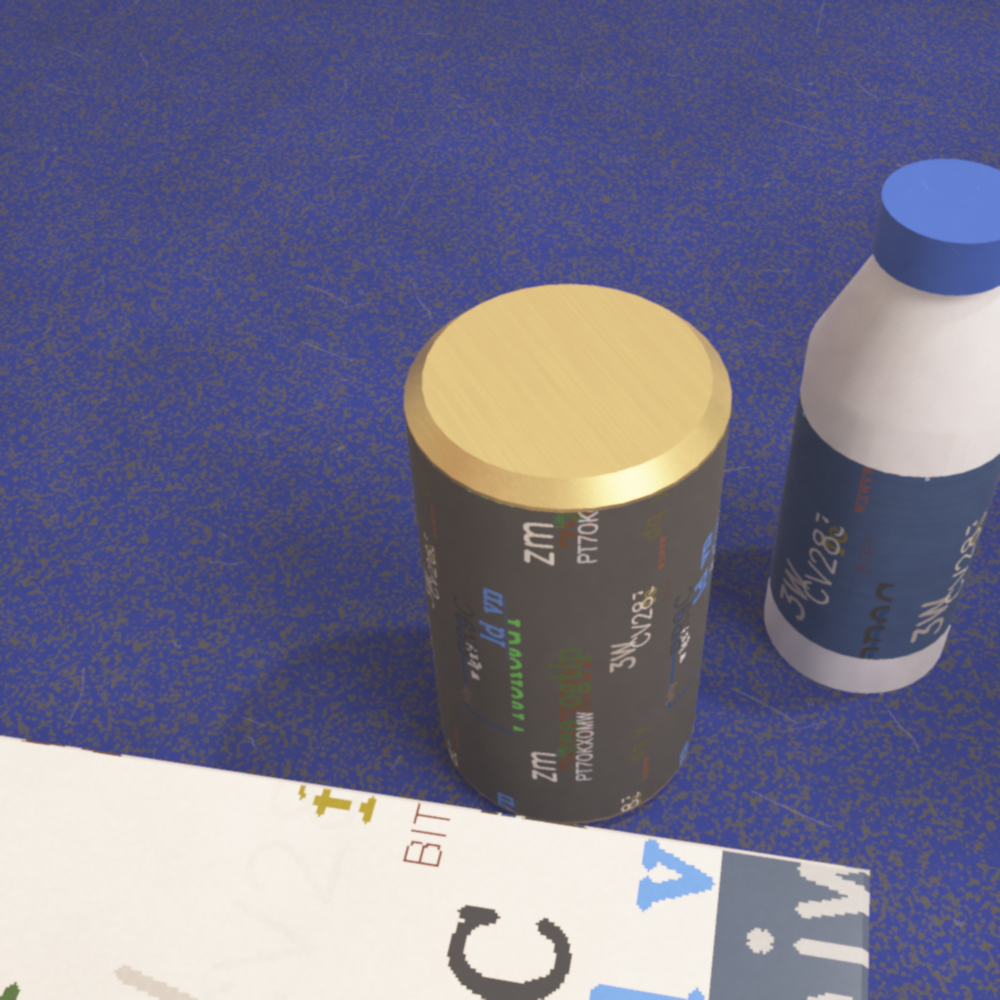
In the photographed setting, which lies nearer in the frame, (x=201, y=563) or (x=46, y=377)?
(x=201, y=563)

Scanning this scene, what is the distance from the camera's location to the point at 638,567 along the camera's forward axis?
270 millimetres

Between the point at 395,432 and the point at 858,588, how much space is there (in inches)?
6.54

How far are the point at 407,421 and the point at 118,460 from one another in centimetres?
19.4

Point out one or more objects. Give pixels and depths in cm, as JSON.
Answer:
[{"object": "bottle", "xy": [894, 440], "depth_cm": 29.9}]

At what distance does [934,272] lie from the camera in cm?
27.7

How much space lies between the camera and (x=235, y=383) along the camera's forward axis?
0.460m

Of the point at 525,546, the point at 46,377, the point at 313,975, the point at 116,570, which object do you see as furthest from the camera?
the point at 46,377

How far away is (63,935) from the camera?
0.153 metres

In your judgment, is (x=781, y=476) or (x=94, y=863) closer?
(x=94, y=863)

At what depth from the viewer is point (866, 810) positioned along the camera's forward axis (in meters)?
0.341

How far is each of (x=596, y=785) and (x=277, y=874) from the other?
0.177 m

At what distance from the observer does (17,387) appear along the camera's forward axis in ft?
1.517

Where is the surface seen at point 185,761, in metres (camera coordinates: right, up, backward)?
(-0.082, -0.068, -0.358)

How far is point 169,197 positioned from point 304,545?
0.197 m

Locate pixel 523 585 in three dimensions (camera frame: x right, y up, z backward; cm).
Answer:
(0.5, -1.7, -27.3)

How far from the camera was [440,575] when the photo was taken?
291 millimetres

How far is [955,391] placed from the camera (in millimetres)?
291
